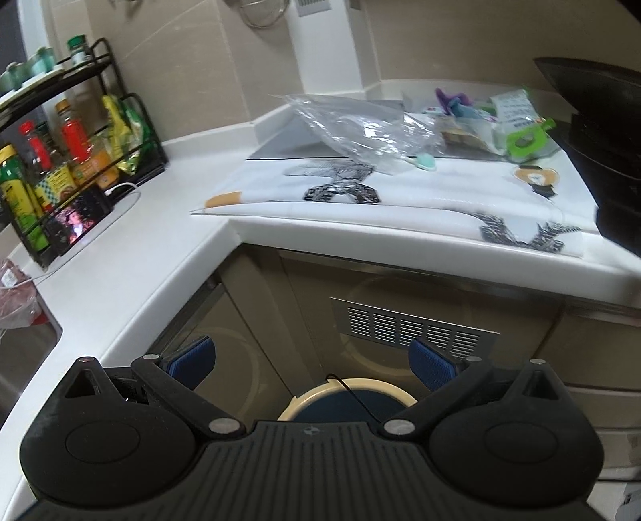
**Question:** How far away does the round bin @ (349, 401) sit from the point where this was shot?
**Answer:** 528 millimetres

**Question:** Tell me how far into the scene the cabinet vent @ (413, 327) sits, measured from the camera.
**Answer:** 370 millimetres

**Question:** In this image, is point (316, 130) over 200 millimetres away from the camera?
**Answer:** yes

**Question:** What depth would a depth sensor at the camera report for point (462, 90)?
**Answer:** 584 millimetres

